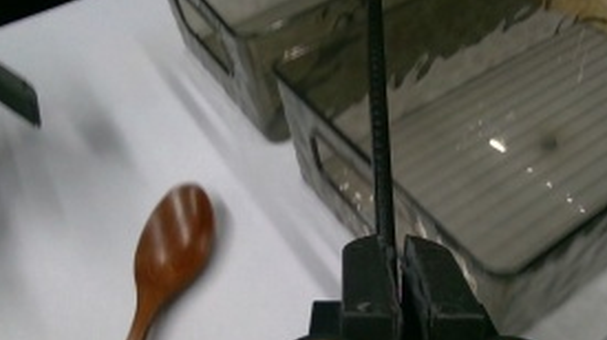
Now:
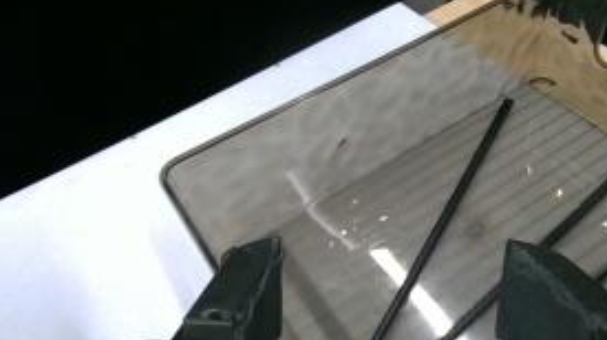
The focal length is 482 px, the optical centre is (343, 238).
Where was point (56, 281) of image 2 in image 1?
[64, 65]
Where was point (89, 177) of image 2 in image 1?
[88, 9]
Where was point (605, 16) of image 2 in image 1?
out of view
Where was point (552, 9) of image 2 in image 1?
out of view
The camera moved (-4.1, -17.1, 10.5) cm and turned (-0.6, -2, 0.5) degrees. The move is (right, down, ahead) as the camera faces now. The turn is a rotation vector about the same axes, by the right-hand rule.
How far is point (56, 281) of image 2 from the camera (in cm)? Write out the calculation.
In image 1: (64, 65)
Lens distortion: small
Corrected for the turn = (64, 65) rotated by (0.6, 2, -0.5) degrees = (84, 65)
Disparity in y = 65 − 281 = -216 px
Pixels from centre = 65 − 238 = -173 px
Depth = (focal length × move down − pixels from centre × move ahead) / disparity = (482 × (-17.1) − (-173) × 10.5) / (-216) = (-8242.2 − (-1816.5)) / (-216) = -6425.7 / (-216) = 29.7 cm
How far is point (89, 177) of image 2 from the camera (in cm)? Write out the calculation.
In image 1: (88, 9)
Lens distortion: small
Corrected for the turn = (88, 9) rotated by (0.6, 2, -0.5) degrees = (106, 9)
Disparity in y = 9 − 177 = -168 px
Pixels from centre = 9 − 238 = -229 px
Depth = (focal length × move down − pixels from centre × move ahead) / disparity = (482 × (-17.1) − (-229) × 10.5) / (-168) = (-8242.2 − (-2404.5)) / (-168) = -5837.7 / (-168) = 34.7 cm
